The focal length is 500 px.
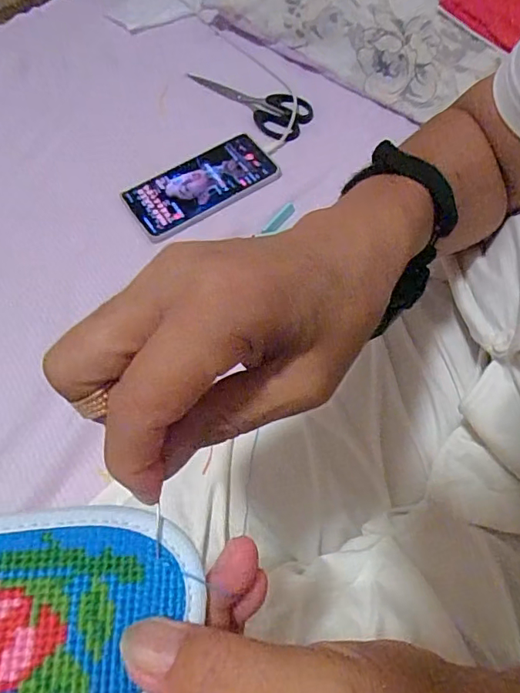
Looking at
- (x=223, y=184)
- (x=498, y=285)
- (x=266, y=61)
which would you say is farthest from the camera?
(x=266, y=61)

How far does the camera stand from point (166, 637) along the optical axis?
0.15 m

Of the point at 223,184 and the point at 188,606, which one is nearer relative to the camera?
the point at 188,606

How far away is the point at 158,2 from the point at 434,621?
0.84 meters

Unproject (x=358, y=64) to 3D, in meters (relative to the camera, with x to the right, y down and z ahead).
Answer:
(0.123, -0.352, 0.589)

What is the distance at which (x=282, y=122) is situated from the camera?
593 millimetres

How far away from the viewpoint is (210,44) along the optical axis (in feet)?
2.21

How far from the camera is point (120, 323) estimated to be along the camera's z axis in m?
0.15

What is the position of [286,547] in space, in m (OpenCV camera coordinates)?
(0.019, 0.133, 0.339)

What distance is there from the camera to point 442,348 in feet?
1.12

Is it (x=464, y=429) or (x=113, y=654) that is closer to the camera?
(x=113, y=654)

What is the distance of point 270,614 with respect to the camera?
259 mm

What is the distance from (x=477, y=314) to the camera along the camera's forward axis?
30.8 centimetres

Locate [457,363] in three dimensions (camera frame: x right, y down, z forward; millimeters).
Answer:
(140, 12, 342)

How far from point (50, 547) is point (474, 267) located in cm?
29.8

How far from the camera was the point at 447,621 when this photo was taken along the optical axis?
260mm

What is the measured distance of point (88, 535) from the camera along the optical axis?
0.532 feet

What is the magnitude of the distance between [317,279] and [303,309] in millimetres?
12

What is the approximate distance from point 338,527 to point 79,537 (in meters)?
0.22

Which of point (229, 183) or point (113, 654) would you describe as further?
point (229, 183)

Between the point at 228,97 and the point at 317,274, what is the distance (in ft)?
1.81

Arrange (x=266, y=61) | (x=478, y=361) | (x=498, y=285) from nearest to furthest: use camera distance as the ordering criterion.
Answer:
(x=498, y=285)
(x=478, y=361)
(x=266, y=61)

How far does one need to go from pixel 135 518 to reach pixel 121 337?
62 mm
